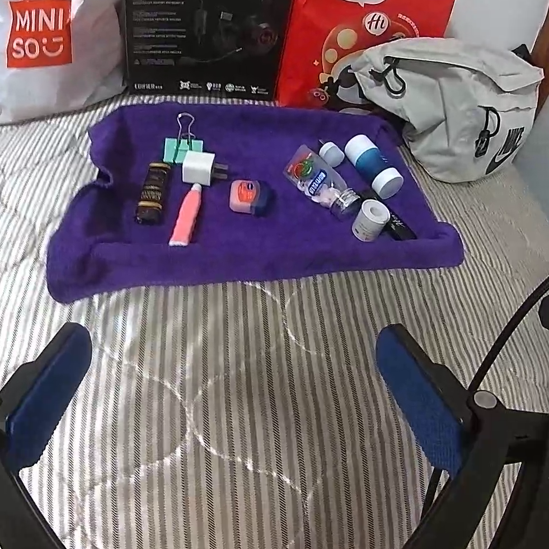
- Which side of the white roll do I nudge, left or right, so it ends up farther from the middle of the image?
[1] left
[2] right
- 1
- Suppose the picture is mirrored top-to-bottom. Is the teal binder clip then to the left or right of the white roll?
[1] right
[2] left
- 2
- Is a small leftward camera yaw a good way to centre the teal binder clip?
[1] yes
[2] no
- 1
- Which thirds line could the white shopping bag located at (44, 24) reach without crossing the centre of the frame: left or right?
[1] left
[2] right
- 1
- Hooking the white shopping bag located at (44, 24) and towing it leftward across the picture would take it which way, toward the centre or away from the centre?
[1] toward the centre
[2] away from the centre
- 2
